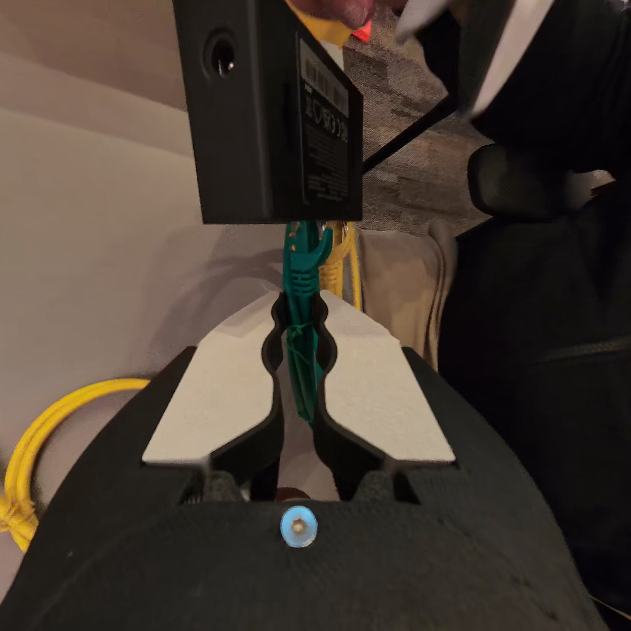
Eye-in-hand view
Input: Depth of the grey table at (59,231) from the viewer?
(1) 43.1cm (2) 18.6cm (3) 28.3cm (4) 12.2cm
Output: 2
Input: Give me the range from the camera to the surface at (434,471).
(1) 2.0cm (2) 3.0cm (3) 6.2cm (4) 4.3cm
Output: 3
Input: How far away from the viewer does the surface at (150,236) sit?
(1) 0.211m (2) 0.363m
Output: 1
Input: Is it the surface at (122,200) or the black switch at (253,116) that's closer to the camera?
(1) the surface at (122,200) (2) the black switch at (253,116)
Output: 2
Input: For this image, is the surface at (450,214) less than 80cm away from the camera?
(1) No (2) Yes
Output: 1
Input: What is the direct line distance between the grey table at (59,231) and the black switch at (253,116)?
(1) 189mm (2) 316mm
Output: 1
